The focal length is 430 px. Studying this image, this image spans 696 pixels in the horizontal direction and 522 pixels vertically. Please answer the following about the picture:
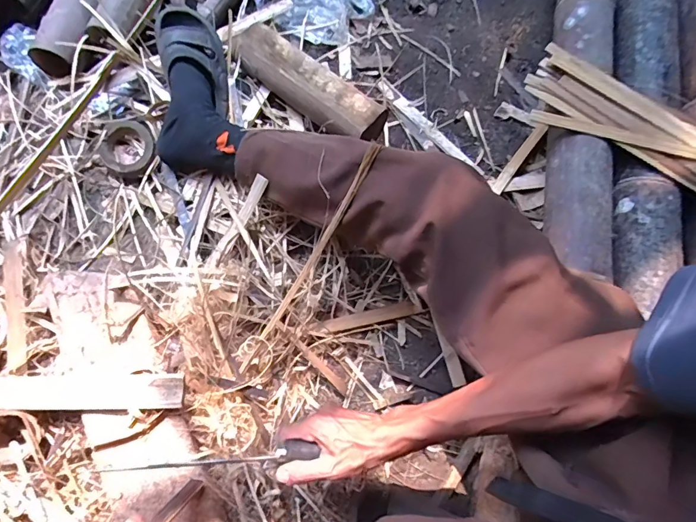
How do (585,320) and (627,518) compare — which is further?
(585,320)

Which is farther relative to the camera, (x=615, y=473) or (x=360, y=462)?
(x=360, y=462)

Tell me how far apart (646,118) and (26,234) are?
0.930 meters

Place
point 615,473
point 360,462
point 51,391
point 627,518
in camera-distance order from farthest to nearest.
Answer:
point 51,391, point 360,462, point 615,473, point 627,518

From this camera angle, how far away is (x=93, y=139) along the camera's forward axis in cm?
70.0

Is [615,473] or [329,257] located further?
[329,257]

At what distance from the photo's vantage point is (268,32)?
740 millimetres

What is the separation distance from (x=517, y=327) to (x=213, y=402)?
0.403 metres

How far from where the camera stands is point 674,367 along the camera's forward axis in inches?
12.90

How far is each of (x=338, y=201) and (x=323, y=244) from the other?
0.060 m

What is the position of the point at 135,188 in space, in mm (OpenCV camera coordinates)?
(-350, -120, 685)

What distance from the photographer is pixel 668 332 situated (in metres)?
0.345

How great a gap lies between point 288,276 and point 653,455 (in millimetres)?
458

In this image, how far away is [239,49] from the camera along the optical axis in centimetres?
74.4

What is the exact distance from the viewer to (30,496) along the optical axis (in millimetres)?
529

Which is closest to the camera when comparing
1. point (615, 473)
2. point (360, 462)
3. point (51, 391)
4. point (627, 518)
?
point (627, 518)

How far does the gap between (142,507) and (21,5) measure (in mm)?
856

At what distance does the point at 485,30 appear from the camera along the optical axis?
88.7cm

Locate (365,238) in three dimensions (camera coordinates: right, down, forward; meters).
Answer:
(0.021, -0.030, 0.572)

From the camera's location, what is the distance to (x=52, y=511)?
533mm

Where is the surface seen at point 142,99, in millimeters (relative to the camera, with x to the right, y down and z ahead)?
(-362, -282, 731)

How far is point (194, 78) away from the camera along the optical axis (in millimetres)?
670

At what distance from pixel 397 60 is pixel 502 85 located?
0.206m
